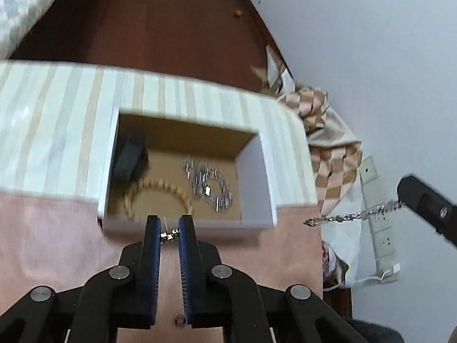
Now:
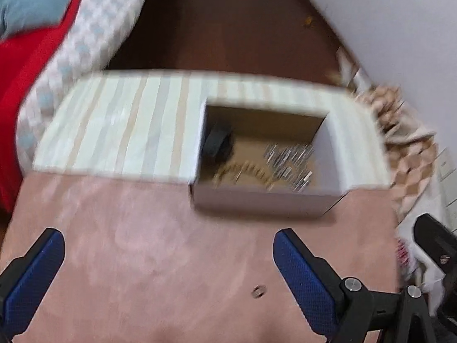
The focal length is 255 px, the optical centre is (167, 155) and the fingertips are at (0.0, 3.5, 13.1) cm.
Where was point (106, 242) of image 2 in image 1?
[12, 269]
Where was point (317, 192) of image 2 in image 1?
[241, 214]
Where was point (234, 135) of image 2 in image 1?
[150, 145]
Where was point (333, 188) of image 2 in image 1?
[260, 213]
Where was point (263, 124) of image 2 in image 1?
[185, 135]
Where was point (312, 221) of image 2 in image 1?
[237, 245]
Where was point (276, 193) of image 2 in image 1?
[198, 218]
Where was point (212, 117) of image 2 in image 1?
[125, 126]
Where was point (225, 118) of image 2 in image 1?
[140, 126]
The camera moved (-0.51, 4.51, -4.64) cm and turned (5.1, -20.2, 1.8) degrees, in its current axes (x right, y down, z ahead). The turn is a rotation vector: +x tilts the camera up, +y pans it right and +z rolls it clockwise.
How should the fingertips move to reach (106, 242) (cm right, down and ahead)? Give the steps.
Same point in image 1: (12, 269)
Lens distortion: too large to triangulate
Depth by eye ~ 30.2 cm
Right of the camera ~ -7.7 cm
Down from the camera ~ 10.9 cm
Offset = (right, down, depth) - fingertips = (-7.7, 10.9, 30.2) - (0.0, 3.5, 13.1) = (-7.7, 7.4, 17.1) cm
Would closing now pinch that exact spot? no
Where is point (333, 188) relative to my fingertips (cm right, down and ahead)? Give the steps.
Same point in image 1: (260, 213)
Lens distortion: noticeable, but triangulation still works here
Corrected for the turn = (260, 213) rotated by (-5.1, 20.2, -1.8) degrees = (391, 249)
Disparity in y = 249 - 188 = 61 px
Pixels from centre = 249 - 155 = 94 px
Depth = (focal length * move down - pixels from centre * move ahead) / disparity = (255 * 4.51 - 94 * (-4.64)) / 61 = (1150.05 - (-436.16)) / 61 = 1586.21 / 61 = 26.0 cm
Right of the camera ~ 20.1 cm
Down from the camera ~ 3.9 cm
Offset = (right, down, depth) - fingertips = (20.1, 3.9, 26.0) - (0.0, 3.5, 13.1) = (20.1, 0.4, 12.9) cm
Would closing now pinch that exact spot? no
